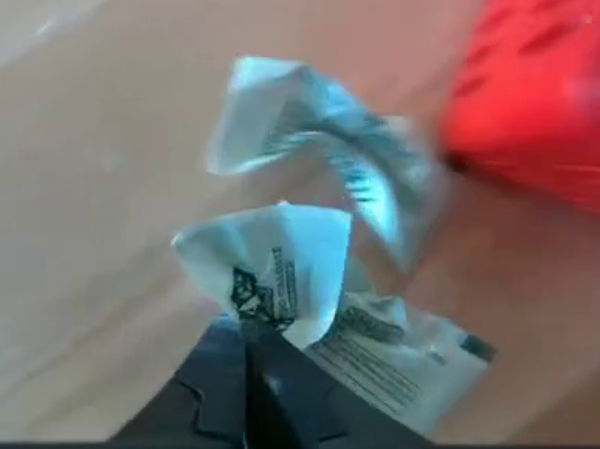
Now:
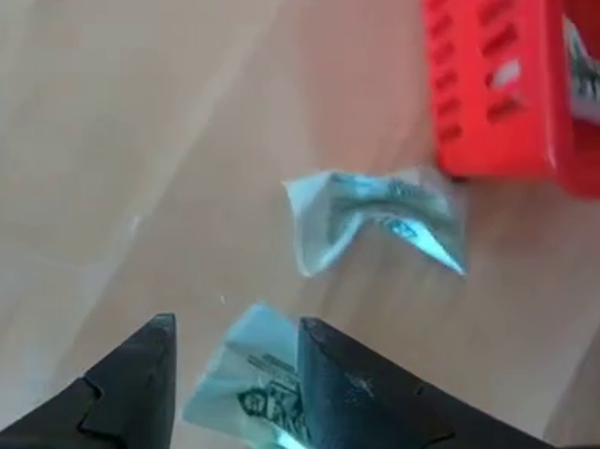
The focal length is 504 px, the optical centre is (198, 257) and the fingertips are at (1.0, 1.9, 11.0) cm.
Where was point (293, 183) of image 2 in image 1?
[249, 59]
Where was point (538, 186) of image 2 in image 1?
[545, 212]
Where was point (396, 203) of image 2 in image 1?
[363, 147]
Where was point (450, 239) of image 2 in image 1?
[411, 220]
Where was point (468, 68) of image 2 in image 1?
[526, 1]
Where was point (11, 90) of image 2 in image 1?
out of view
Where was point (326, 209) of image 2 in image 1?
[275, 111]
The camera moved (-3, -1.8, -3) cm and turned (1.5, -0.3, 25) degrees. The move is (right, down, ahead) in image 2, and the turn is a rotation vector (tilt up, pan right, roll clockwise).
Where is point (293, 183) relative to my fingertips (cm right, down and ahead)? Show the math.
Match in image 1: (249, 59)
Lens distortion: small
Corrected for the turn = (249, 59) rotated by (-1.5, 0.3, -25) degrees = (166, 70)
Shift in x = 166 - 293 = -127 px
Pixels from centre = 166 - 198 = -32 px
Depth = (focal length · move right - pixels from centre · move ahead) / shift = (504 · (-3) - (-32) · (-3)) / (-127) = (-1512 - 96) / (-127) = -1608 / (-127) = 12.7 cm
Right of the camera = (x - centre x) · depth / focal length = (293 - 198) · 12.7 / 504 = 2.4 cm
Down from the camera = (y - centre y) · depth / focal length = (183 - 257) · 12.7 / 504 = -1.9 cm
From the fingertips = (right, down, depth) - fingertips = (2.4, -1.9, 12.7) - (1.0, 1.9, 11.0) = (1.4, -3.8, 1.7) cm
Would closing now pinch that exact spot? no
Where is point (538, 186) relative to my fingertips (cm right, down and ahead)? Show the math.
Match in image 1: (545, 212)
Lens distortion: small
Corrected for the turn = (545, 212) rotated by (-1.5, 0.3, -25) degrees = (498, 82)
Shift in y = 82 - 186 = -104 px
Pixels from centre = 82 - 257 = -175 px
Depth = (focal length · move down - pixels from centre · move ahead) / shift = (504 · (-1.8) - (-175) · (-3)) / (-104) = (-907.2 - 525) / (-104) = -1432.2 / (-104) = 13.8 cm
Right of the camera = (x - centre x) · depth / focal length = (538 - 198) · 13.8 / 504 = 9.3 cm
Down from the camera = (y - centre y) · depth / focal length = (186 - 257) · 13.8 / 504 = -1.9 cm
From the fingertips = (right, down, depth) - fingertips = (9.3, -1.9, 13.8) - (1.0, 1.9, 11.0) = (8.3, -3.8, 2.8) cm
Would closing now pinch that exact spot? no
